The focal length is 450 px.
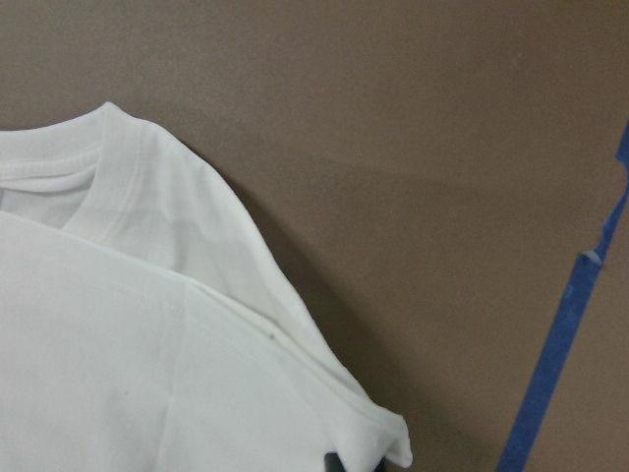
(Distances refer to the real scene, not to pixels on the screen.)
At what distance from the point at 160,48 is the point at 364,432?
208 millimetres

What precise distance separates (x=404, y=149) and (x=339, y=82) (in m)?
0.04

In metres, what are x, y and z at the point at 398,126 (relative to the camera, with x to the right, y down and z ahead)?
(0.038, -0.050, 0.211)

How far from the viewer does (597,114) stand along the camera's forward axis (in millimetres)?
194

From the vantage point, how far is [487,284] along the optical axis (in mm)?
202

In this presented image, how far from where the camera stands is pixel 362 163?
214mm

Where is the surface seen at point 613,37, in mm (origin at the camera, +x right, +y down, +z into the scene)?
(128, -84, 194)

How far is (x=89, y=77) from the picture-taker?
0.803ft

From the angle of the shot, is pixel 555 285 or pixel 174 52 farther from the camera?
pixel 174 52

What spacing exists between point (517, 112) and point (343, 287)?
0.363 feet

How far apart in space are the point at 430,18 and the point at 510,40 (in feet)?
0.12

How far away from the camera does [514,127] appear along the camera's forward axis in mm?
201

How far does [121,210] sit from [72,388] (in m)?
0.09

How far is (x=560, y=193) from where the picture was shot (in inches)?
7.74

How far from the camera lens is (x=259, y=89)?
0.23m

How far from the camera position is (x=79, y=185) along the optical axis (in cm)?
23.4

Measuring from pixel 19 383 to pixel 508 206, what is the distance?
10.13 inches

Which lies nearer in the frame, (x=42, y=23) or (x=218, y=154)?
(x=218, y=154)

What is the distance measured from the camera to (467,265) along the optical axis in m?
0.20

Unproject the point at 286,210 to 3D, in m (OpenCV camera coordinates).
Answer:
(-0.014, -0.011, 0.221)

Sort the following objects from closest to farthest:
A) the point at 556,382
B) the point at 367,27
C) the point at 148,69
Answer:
the point at 556,382 → the point at 367,27 → the point at 148,69

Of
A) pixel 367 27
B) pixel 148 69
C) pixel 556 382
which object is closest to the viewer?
pixel 556 382

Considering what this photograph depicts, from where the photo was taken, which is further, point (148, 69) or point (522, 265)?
point (148, 69)
